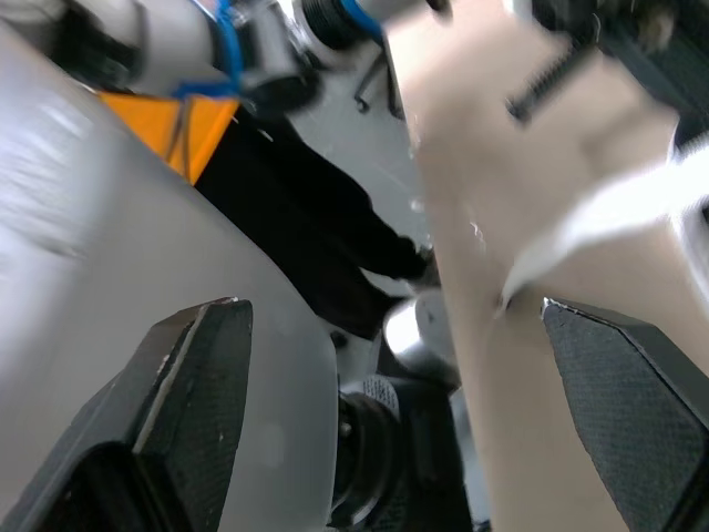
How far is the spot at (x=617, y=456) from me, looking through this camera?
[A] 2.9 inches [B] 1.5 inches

[A]

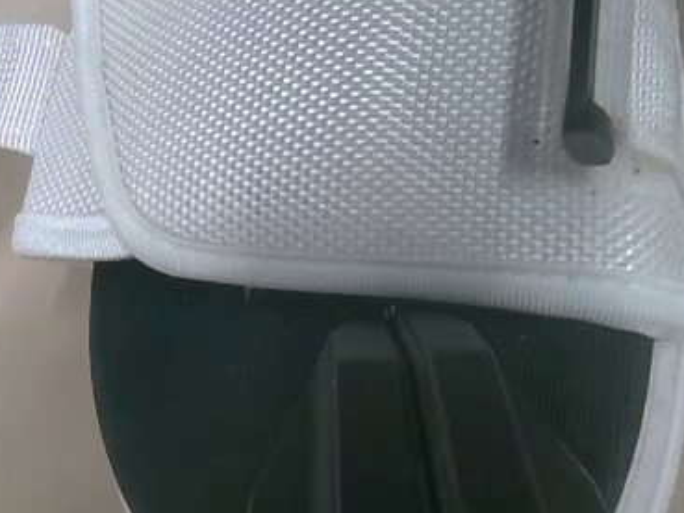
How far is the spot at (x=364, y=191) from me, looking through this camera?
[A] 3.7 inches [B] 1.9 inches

[A]

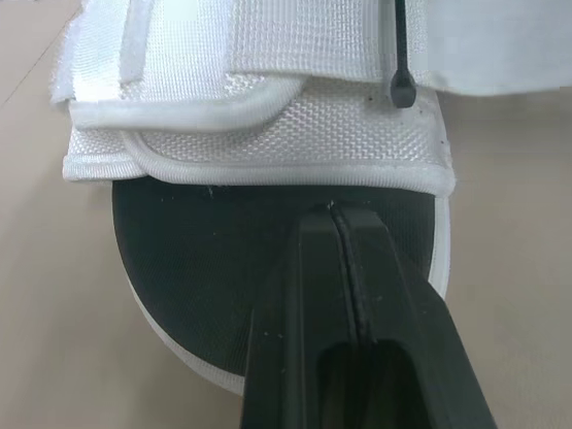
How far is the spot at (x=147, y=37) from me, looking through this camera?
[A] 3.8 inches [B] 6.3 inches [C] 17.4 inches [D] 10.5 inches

[A]

